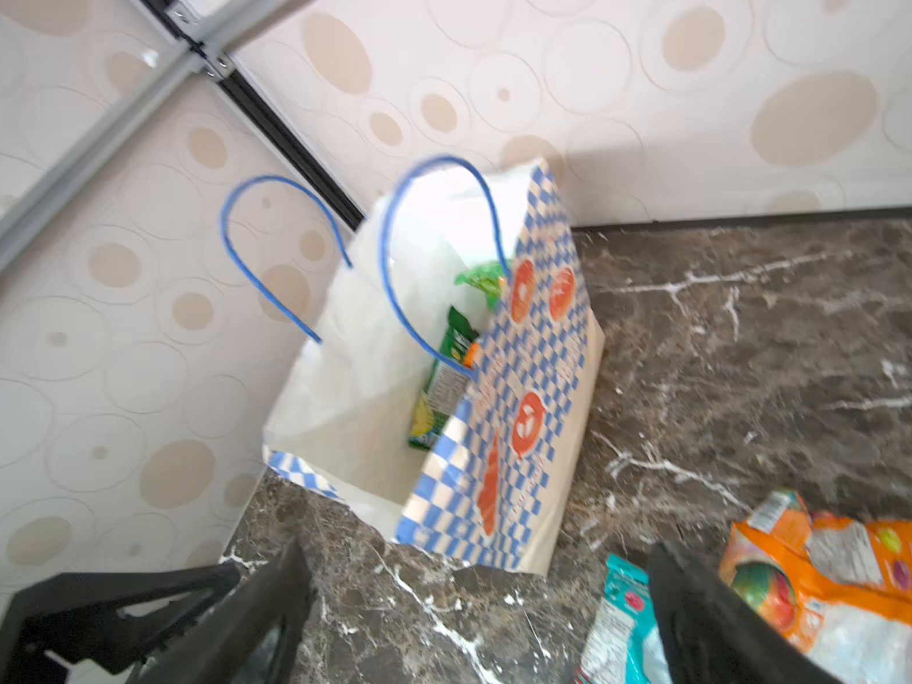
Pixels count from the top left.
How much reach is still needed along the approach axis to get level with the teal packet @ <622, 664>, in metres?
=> 0.112
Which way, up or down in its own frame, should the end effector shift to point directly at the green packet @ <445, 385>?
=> down
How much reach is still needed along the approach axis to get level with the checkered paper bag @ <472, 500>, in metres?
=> 0.117
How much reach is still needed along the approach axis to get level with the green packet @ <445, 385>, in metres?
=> 0.327
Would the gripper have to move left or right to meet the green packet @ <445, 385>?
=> left
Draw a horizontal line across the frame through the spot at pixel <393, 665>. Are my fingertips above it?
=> yes
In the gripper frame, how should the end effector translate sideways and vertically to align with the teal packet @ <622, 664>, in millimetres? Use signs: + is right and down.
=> (115, 273)
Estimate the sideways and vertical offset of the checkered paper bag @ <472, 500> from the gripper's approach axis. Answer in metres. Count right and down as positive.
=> (-0.006, 0.107)
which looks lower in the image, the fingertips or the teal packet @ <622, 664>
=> the teal packet @ <622, 664>
